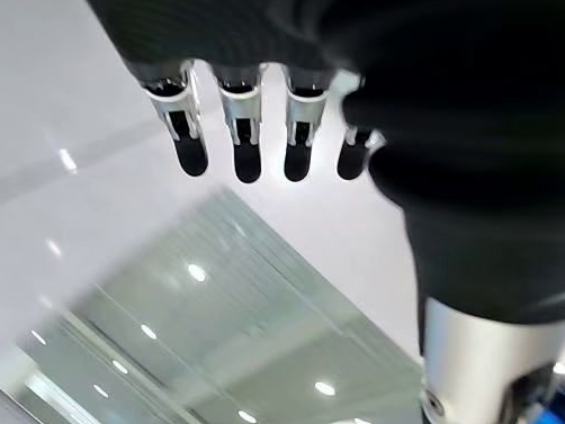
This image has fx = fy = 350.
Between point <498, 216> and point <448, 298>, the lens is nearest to point <498, 216>.
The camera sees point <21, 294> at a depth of 514 millimetres.
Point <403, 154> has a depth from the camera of 70 millimetres.
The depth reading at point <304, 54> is 69 millimetres.
